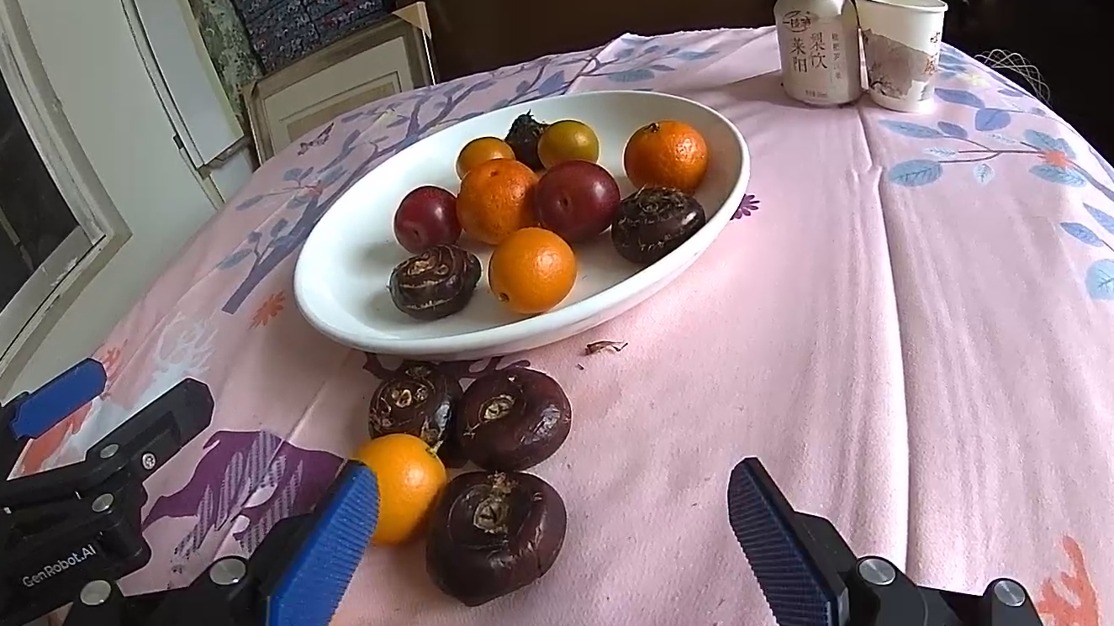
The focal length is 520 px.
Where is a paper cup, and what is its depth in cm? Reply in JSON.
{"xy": [900, 23], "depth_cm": 24.2}
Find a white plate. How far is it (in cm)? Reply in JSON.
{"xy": [349, 254], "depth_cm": 29.8}
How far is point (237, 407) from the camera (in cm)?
25.0
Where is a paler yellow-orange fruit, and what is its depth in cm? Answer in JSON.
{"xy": [409, 474], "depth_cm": 15.8}
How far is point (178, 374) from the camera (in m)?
0.30
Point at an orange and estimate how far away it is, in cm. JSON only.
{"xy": [531, 269], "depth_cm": 20.5}
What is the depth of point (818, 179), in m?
0.26
